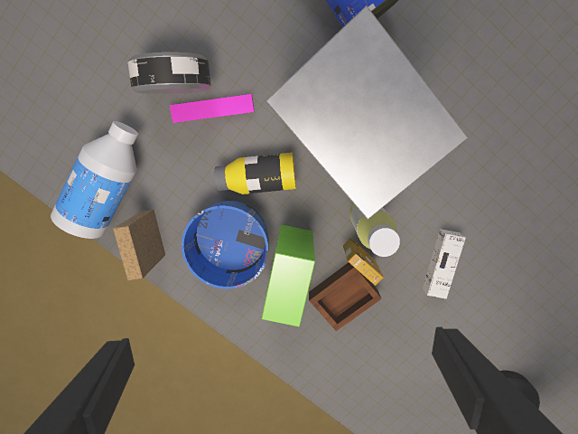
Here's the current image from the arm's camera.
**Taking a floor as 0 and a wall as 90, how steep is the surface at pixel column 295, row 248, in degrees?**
Roughly 90 degrees.

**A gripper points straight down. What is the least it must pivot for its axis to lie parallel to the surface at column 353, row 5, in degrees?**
Roughly 55 degrees.

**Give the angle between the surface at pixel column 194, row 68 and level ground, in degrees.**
Roughly 54 degrees.

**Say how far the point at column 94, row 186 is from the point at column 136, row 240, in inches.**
Roughly 3.0 in.

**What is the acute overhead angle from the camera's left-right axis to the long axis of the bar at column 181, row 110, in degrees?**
Roughly 7 degrees.

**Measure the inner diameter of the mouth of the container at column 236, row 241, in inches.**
Roughly 4.0 in.

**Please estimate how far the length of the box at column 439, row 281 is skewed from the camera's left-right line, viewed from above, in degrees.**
Roughly 80 degrees.

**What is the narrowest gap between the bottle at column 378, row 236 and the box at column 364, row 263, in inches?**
Roughly 0.7 in.

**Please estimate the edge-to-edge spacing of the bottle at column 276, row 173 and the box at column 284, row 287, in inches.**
Roughly 1.9 in.

